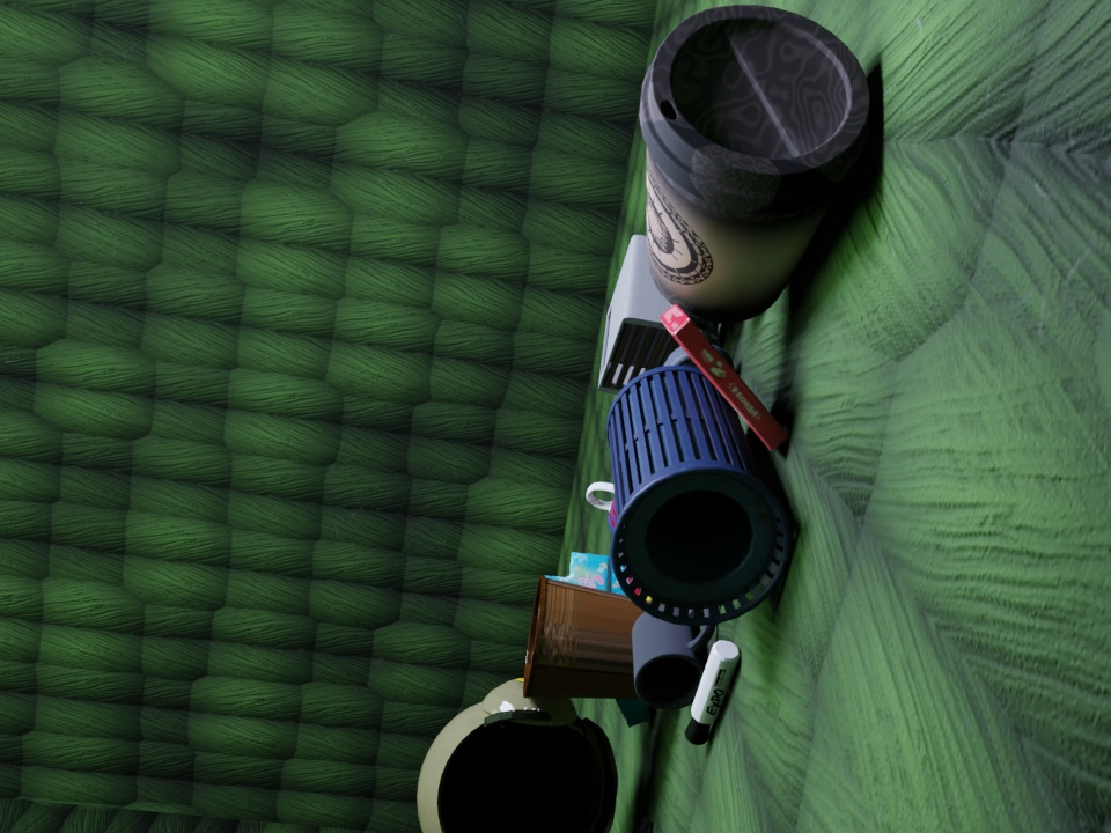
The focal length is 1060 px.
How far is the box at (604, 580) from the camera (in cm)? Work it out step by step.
Opposite edges: (570, 554), (653, 710)
True size ≈ 22.7 cm
Size in the image = √((653 − 570)² + (710 − 554)²) = 177 px
Distance from the camera = focal length × true size / size in the image = 1060 × 22.7 / 177 = 135.9 cm
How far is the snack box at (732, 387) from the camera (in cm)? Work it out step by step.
Opposite edges: (666, 310), (785, 448)
True size ≈ 15.5 cm
Size in the image = √((785 − 666)² + (448 − 310)²) = 182 px
Distance from the camera = focal length × true size / size in the image = 1060 × 15.5 / 182 = 90.3 cm
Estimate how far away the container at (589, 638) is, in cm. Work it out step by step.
Opposite edges: (580, 585), (580, 698)
True size ≈ 12.5 cm
Size in the image = 698 − 585 = 113 px
Distance from the camera = focal length × true size / size in the image = 1060 × 12.5 / 113 = 117.3 cm
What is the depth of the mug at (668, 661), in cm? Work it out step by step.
Opposite edges: (661, 619), (661, 709)
True size ≈ 9.0 cm
Size in the image = 709 − 619 = 90 px
Distance from the camera = focal length × true size / size in the image = 1060 × 9.0 / 90 = 106.0 cm
